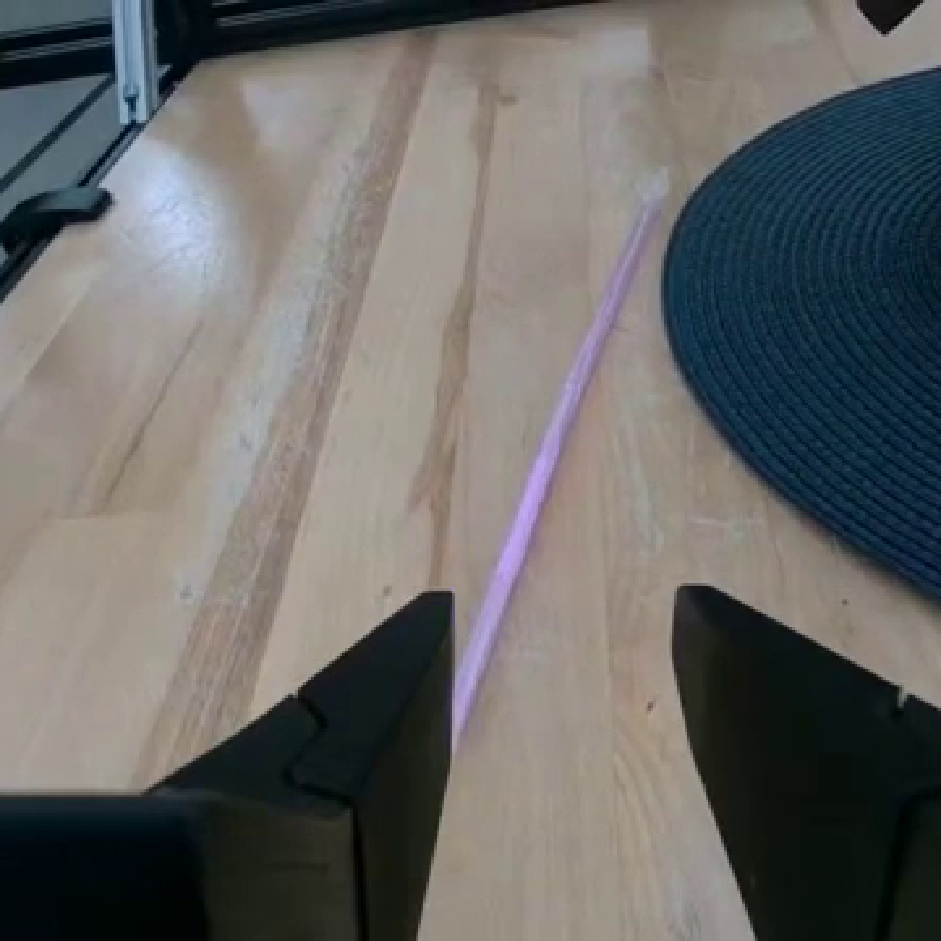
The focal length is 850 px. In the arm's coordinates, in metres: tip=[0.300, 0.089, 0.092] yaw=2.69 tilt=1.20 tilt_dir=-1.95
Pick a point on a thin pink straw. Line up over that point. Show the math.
Thin pink straw: at (484, 636)
Spot straight below the gripper: (616, 912)
Gap right in the image ~ -0.026 m
Gap up in the image ~ 0.071 m
Image right, in the arm's axes = (cos(yaw), sin(yaw)) = (cos(2.69), sin(2.69)) = (-0.900, 0.436)
Image up, in the arm's axes = (-sin(yaw), cos(yaw)) = (-0.436, -0.900)
Move = gap right * image right + gap up * image up = -0.026 * (-0.900, 0.436) + 0.071 * (-0.436, -0.900) = (-0.008, -0.075) m
Target = tip + move = (0.300, 0.089) + (-0.008, -0.075) = (0.292, 0.014) m
Length of the move = sqrt((-0.008)**2 + (-0.075)**2) = 0.075 m
Lined up already (within 0.02 m)? 0.075 >= 0.02, so no
